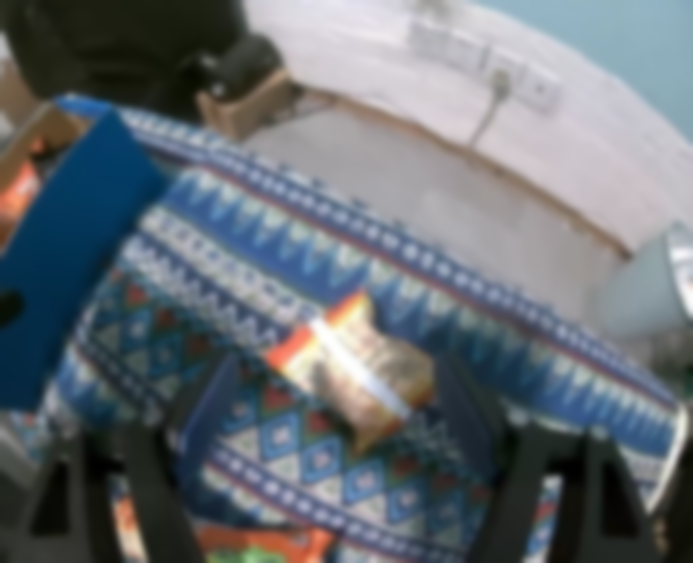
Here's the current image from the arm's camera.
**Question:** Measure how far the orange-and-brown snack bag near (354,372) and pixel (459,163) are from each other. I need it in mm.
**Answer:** Approx. 715 mm

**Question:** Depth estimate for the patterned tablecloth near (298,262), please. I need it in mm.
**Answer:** Approx. 232 mm

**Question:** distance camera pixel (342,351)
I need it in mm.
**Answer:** Approx. 186 mm

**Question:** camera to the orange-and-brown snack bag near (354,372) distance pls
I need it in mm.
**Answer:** Approx. 183 mm

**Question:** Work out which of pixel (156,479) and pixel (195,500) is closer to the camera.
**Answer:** Pixel (156,479)

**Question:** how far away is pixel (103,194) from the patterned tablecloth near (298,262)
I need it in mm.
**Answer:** Approx. 187 mm

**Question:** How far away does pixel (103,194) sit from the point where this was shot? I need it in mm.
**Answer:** Approx. 202 mm

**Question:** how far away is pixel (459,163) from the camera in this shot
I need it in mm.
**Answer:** Approx. 729 mm

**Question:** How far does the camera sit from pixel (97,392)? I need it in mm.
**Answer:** Approx. 187 mm

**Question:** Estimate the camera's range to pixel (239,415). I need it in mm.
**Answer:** Approx. 203 mm

